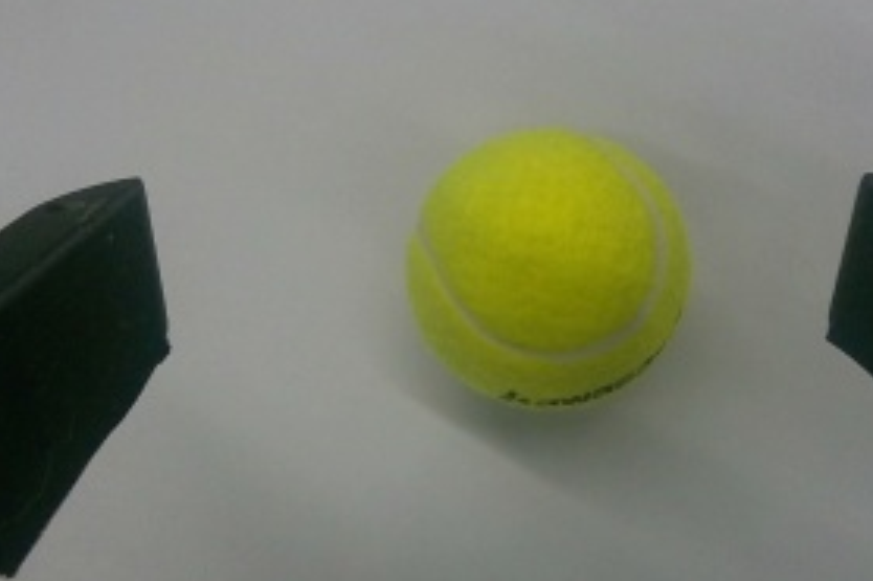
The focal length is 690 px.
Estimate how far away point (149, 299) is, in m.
0.081
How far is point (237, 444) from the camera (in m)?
0.194
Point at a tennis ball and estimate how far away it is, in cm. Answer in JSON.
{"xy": [547, 249], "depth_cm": 13.4}
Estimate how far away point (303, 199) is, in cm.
22.8
